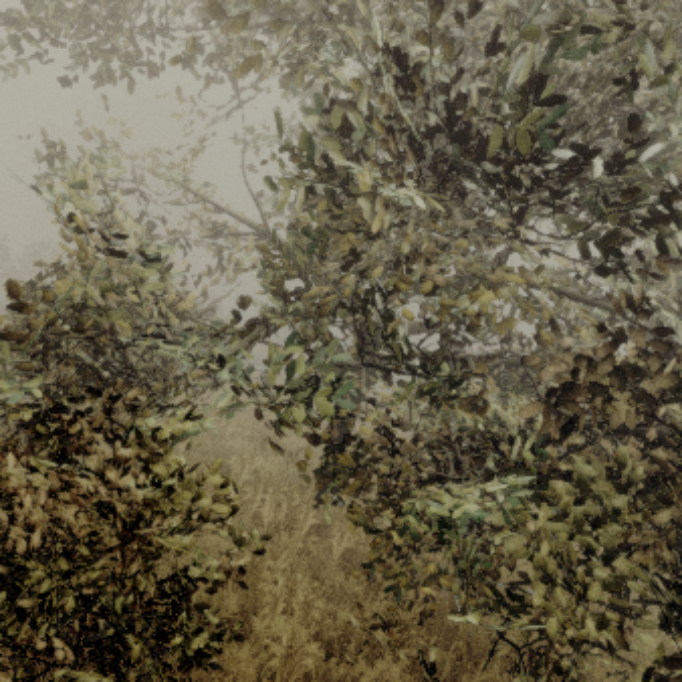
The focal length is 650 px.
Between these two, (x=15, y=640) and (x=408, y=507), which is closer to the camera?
(x=15, y=640)

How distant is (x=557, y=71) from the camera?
3.33 metres

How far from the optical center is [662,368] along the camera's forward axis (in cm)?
449

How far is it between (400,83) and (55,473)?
9.46 feet

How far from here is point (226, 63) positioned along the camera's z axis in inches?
326

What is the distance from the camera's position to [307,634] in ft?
17.8

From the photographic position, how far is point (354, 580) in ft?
22.3

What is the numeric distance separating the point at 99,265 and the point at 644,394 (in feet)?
12.4

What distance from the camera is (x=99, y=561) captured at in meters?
2.55

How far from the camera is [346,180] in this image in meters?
4.53

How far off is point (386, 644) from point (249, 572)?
148 centimetres

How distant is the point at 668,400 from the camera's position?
15.8 feet

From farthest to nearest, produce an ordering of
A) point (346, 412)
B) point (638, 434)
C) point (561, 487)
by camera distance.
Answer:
point (638, 434)
point (346, 412)
point (561, 487)

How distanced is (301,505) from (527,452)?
4.64m

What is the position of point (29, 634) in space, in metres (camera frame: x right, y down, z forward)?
(-1.43, 1.35, 2.75)

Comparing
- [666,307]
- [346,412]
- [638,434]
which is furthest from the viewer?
[666,307]

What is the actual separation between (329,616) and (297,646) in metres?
1.84

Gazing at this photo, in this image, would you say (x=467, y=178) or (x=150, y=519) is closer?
(x=150, y=519)

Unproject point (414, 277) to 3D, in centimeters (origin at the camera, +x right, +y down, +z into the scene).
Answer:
(71, -62, 673)

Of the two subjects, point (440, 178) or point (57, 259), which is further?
point (57, 259)

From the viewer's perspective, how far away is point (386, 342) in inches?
205
